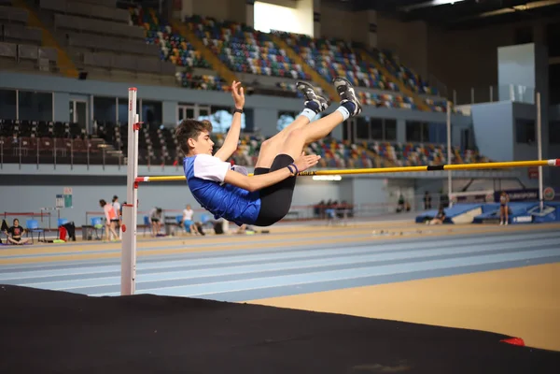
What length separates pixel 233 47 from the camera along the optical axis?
1307 inches

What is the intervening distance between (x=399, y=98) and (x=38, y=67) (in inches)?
793

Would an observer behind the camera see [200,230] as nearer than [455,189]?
Yes

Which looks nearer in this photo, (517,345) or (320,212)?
(517,345)

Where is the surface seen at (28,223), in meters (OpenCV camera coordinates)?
(-7.09, 1.04, 19.86)

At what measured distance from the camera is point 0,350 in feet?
14.4

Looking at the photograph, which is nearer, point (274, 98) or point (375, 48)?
point (274, 98)

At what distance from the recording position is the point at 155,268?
39.6 ft

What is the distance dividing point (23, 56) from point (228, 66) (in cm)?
957

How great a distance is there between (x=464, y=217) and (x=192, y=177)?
75.8 ft

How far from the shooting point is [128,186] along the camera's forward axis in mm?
7488

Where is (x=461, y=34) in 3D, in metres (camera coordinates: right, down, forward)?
(11.55, -9.71, 44.84)

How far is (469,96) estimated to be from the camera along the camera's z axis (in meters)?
44.0

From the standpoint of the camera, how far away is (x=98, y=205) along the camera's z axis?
25.6 m

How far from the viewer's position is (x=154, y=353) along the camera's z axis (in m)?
4.23

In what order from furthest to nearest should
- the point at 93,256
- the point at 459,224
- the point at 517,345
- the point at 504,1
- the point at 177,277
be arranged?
the point at 504,1
the point at 459,224
the point at 93,256
the point at 177,277
the point at 517,345

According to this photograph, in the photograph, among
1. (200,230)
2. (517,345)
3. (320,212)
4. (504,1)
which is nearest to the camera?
(517,345)

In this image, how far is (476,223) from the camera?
88.2 ft

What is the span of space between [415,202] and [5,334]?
34158 mm

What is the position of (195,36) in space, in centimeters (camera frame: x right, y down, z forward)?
(-391, -694, 3266)

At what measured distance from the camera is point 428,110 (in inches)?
1528

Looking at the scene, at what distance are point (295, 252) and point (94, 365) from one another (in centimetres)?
1120

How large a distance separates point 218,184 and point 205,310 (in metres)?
1.15
